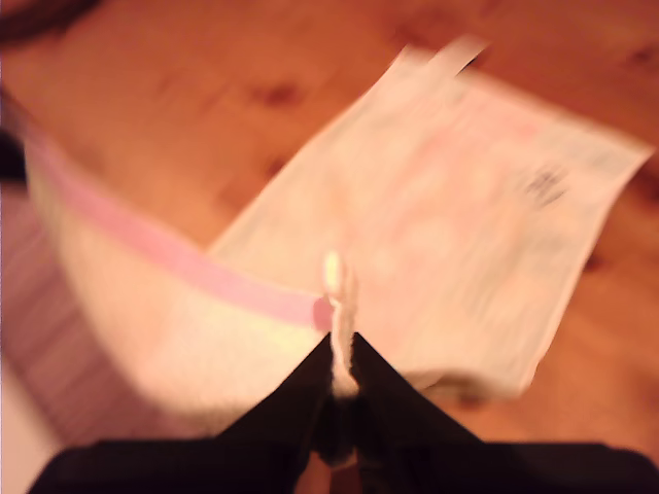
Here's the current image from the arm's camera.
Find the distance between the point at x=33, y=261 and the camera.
Approx. 14.7 inches
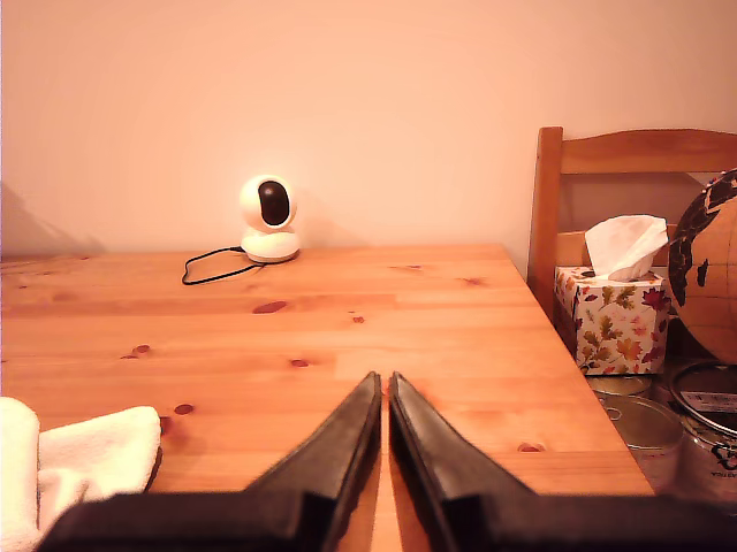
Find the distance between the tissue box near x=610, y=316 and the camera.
Approx. 25.9 inches
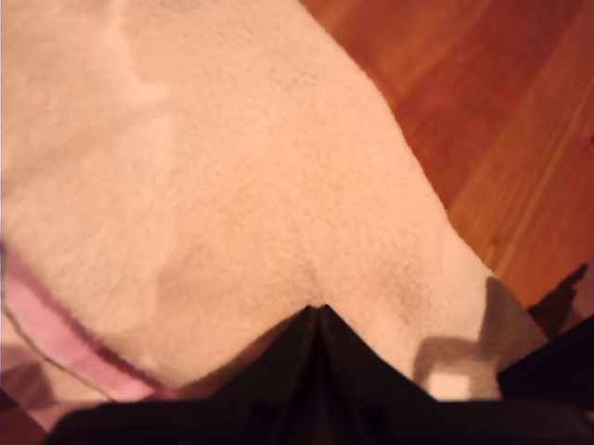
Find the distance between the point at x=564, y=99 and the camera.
Approx. 8.8 inches
